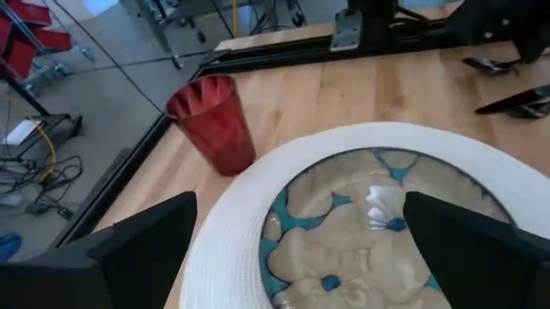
[INFO] axial distance tip to the red cup: 22.2cm
[INFO] shift to point the jaws at the floral-patterned bowl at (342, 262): Right by 5.1cm; down by 12.7cm
[INFO] tool tip to the floral-patterned bowl along axis: 11.5cm
[INFO] required lateral move for the red cup: Left
